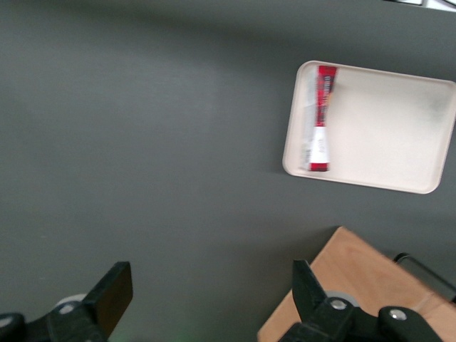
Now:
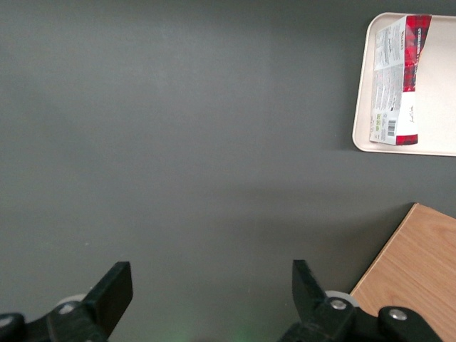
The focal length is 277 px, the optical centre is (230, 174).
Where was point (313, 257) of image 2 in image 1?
[246, 268]
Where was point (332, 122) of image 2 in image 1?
[266, 147]
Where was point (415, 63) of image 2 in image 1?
[322, 104]
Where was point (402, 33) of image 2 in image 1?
[316, 78]
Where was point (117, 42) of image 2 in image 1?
[88, 65]
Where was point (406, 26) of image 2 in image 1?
[318, 73]
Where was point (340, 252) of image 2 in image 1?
[270, 266]
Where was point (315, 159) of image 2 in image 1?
[250, 179]
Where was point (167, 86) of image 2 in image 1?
[126, 105]
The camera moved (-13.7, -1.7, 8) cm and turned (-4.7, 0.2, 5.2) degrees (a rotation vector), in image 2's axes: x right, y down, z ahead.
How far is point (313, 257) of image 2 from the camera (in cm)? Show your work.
Same point in image 1: (246, 268)
Lens distortion: small
Without the rotation = (246, 268) rotated by (4.7, -0.2, -5.2) degrees = (252, 242)
Parallax in x = 252 - 313 = -61 px
Pixels from centre = 252 - 230 = 22 px
Depth = (focal length · move right - pixels from centre · move ahead) / parallax = (277 · (-13.7) - 22 · 8) / (-61) = (-3794.9 - 176) / (-61) = -3970.9 / (-61) = 65.1 cm
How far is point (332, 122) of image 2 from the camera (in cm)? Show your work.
Same point in image 1: (266, 147)
Lens distortion: small
Without the rotation = (266, 147) rotated by (4.7, -0.2, -5.2) degrees = (262, 121)
Parallax in x = 262 - 332 = -70 px
Pixels from centre = 262 - 230 = 32 px
Depth = (focal length · move right - pixels from centre · move ahead) / parallax = (277 · (-13.7) - 32 · 8) / (-70) = (-3794.9 - 256) / (-70) = -4050.9 / (-70) = 57.9 cm
